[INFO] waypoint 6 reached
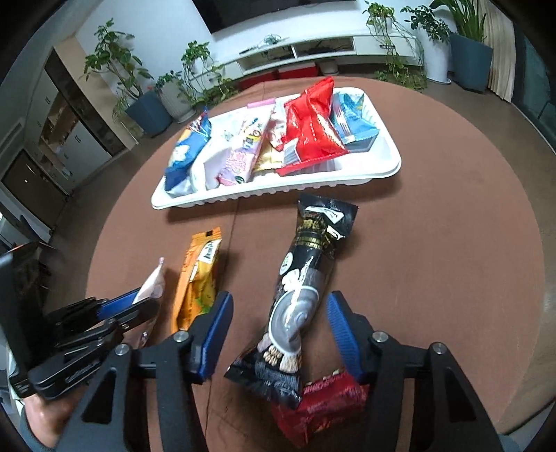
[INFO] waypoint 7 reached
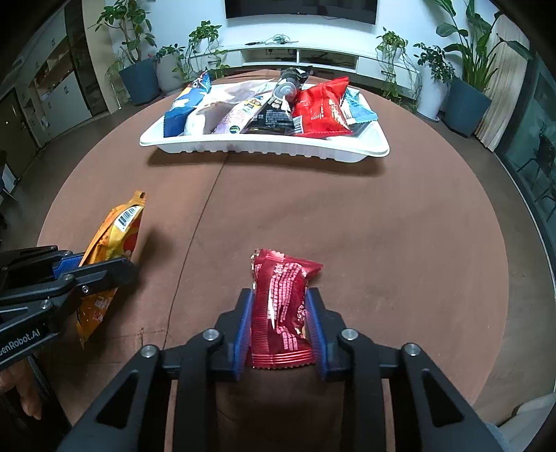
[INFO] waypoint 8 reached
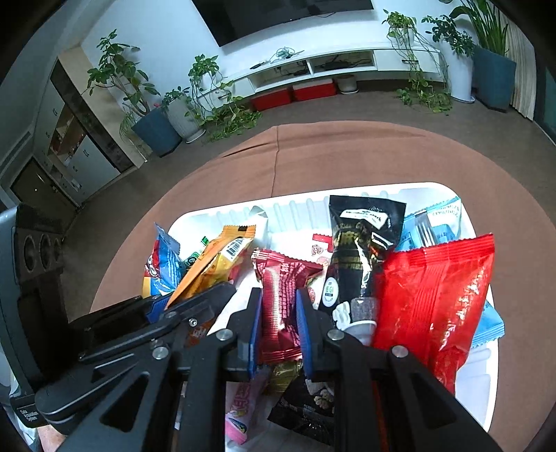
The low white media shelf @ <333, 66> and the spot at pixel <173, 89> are 53.4 inches apart.
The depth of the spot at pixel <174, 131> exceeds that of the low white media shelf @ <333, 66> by 21.0 inches.
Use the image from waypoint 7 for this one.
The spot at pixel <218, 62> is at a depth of 48.9 inches.
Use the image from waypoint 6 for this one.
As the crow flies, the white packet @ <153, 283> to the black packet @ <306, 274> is 5.1 inches.
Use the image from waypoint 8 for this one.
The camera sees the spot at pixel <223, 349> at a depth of 2.6 inches.
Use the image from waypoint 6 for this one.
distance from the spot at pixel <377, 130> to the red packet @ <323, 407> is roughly 9.2 inches
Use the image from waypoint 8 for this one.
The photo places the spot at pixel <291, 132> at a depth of 10.5 inches.
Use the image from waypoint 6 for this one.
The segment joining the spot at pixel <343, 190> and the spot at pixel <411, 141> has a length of 4.4 inches.
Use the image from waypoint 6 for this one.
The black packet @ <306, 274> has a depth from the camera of 4.7 inches.
